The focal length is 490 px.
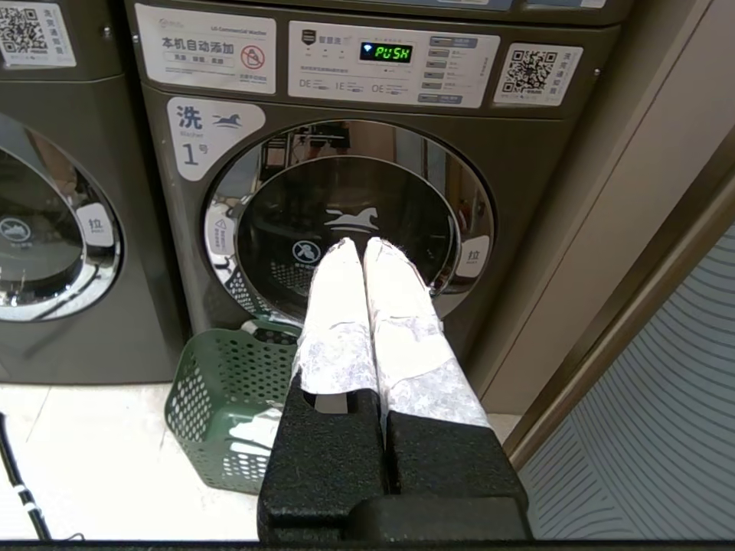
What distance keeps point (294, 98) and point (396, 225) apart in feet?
0.97

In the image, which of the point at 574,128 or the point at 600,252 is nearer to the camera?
the point at 574,128

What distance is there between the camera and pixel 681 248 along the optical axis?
0.46 meters

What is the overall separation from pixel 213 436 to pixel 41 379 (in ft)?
1.61

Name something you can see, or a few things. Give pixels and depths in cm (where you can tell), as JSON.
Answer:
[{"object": "basket", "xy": [227, 397], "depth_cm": 124.1}, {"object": "black cable", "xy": [8, 458]}]

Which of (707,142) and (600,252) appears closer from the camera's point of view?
(707,142)

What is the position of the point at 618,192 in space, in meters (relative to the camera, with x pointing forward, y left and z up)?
(0.886, -0.423, 0.141)

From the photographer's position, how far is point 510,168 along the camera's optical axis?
0.84m

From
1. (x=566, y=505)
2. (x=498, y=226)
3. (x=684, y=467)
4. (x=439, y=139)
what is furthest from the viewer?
(x=498, y=226)

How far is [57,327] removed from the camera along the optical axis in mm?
1079

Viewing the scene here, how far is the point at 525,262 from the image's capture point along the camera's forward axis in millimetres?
1056

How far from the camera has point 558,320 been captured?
1135 mm

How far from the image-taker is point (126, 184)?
33.24 inches

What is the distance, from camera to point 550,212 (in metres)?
0.96

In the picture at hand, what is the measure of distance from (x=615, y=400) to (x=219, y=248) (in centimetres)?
67.7

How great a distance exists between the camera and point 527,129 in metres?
0.79

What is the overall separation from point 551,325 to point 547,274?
0.17 meters

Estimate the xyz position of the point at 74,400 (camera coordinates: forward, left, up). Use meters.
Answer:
(1.235, 0.772, -0.331)
